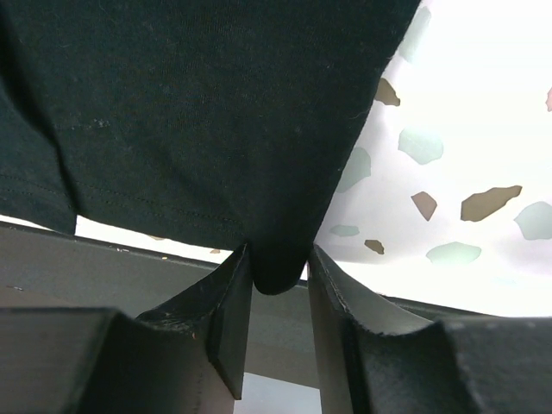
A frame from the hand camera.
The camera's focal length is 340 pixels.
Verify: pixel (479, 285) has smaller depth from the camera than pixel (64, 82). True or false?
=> false
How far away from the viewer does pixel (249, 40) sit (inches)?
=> 3.6
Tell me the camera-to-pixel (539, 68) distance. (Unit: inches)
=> 3.3
